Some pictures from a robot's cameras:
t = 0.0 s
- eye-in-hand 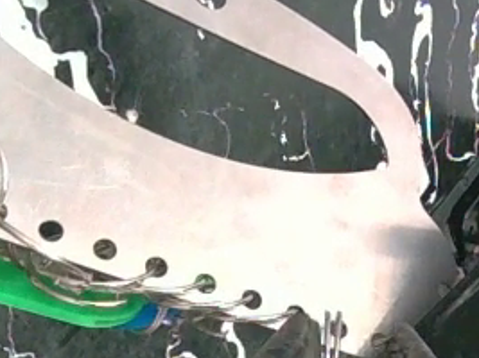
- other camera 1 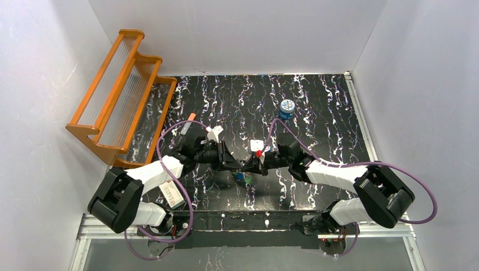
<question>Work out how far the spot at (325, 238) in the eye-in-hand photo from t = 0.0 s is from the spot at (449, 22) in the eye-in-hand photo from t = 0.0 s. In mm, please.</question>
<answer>244 mm</answer>
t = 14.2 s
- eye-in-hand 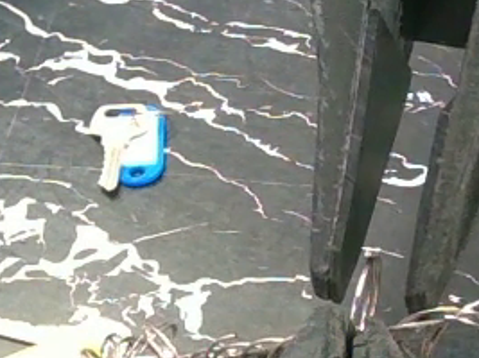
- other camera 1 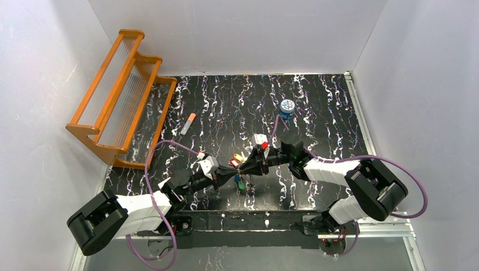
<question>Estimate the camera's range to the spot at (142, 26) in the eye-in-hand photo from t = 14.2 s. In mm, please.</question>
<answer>419 mm</answer>
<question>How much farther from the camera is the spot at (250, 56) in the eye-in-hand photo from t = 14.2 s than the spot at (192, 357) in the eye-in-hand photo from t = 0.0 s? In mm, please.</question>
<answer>138 mm</answer>
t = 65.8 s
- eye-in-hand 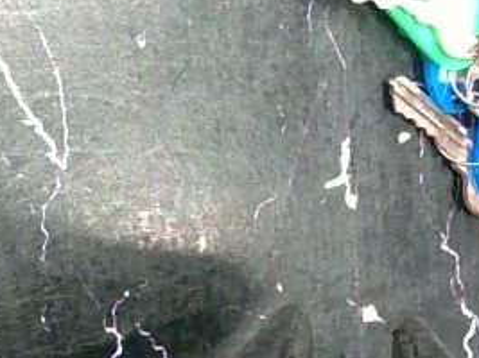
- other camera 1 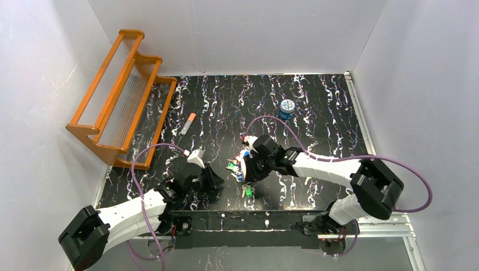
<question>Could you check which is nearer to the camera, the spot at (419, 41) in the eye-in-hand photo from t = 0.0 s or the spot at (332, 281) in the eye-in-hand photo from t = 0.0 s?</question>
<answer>the spot at (332, 281) in the eye-in-hand photo from t = 0.0 s</answer>
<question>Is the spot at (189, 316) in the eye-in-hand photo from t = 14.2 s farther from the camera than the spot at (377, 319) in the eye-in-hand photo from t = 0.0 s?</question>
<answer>yes</answer>
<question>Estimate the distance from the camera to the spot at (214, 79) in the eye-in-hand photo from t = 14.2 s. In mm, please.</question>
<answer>389 mm</answer>
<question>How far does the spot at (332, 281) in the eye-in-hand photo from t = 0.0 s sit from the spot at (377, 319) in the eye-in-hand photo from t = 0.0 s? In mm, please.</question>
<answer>12 mm</answer>
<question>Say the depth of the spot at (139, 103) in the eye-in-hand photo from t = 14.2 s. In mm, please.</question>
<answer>376 mm</answer>
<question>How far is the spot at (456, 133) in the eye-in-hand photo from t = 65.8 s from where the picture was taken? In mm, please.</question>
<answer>186 mm</answer>
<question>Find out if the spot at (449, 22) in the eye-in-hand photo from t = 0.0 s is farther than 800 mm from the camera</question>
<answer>no</answer>
